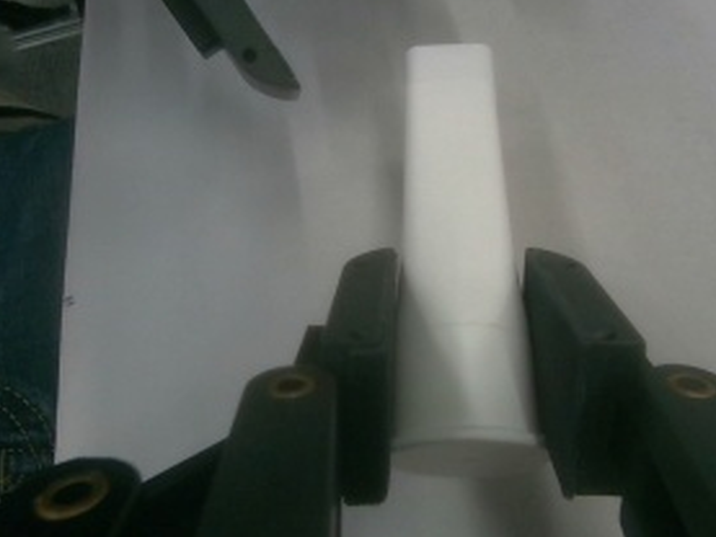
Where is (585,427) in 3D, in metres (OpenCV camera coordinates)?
(0.028, 0.020, 0.067)

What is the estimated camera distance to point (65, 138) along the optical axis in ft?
0.827

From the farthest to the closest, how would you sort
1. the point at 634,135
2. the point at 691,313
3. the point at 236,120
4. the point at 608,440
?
the point at 236,120 > the point at 634,135 > the point at 691,313 > the point at 608,440

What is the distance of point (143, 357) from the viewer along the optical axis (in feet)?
0.478

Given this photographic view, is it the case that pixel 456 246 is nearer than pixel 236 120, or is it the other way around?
pixel 456 246

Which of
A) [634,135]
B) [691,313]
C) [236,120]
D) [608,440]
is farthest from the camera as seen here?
[236,120]

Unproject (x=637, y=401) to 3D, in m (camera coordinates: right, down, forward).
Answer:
(0.034, 0.016, 0.065)

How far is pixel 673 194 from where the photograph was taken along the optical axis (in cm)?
13.5

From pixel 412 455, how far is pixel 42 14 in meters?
1.460

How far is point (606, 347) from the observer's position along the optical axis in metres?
0.064

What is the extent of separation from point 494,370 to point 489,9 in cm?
14.0

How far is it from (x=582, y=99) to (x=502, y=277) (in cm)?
9.5

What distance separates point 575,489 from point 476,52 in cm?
8.2

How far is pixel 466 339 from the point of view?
78 mm

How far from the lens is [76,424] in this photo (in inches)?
5.55

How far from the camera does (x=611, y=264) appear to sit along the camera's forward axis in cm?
13.1

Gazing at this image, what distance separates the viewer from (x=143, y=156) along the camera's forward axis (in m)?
0.175

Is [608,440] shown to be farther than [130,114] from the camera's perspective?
No

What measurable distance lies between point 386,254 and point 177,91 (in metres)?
0.124

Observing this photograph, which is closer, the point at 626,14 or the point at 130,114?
the point at 626,14

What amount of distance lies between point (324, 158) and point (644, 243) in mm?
89

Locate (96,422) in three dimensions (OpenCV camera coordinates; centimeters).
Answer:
(-6.2, 3.7, 14.0)

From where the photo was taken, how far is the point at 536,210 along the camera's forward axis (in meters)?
0.142
